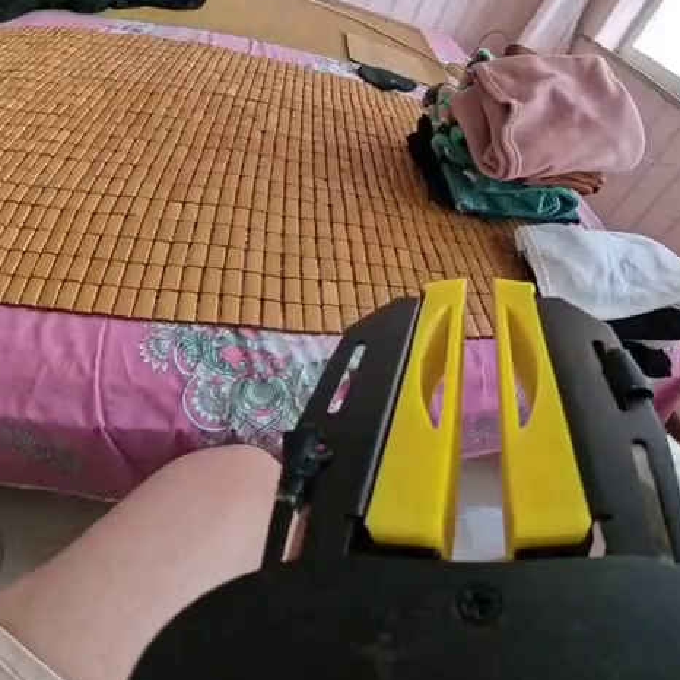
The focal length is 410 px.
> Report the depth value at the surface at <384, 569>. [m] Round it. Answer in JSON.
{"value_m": 0.05}
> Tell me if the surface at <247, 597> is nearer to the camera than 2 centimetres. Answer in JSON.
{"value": false}
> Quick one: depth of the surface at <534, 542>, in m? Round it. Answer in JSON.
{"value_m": 0.06}
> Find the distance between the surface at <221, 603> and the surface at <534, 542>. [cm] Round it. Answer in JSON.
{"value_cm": 5}
